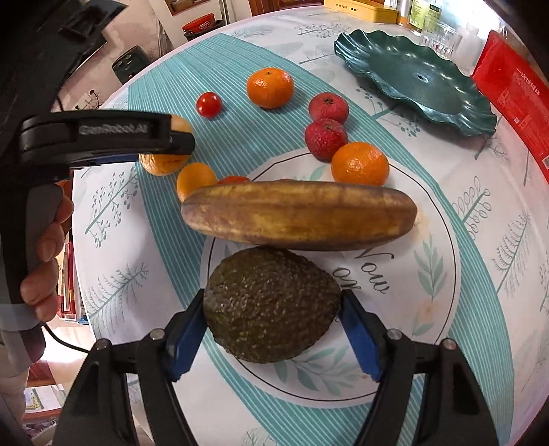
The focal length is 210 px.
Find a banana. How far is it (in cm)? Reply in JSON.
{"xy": [307, 215], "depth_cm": 8.4}
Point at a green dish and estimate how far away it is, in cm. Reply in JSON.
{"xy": [407, 78], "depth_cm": 16.9}
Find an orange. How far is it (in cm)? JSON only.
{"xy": [269, 87], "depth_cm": 15.1}
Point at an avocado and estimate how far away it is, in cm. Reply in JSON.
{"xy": [269, 302], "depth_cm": 8.4}
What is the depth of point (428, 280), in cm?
12.2
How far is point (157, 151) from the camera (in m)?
0.120
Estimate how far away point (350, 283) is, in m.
0.131
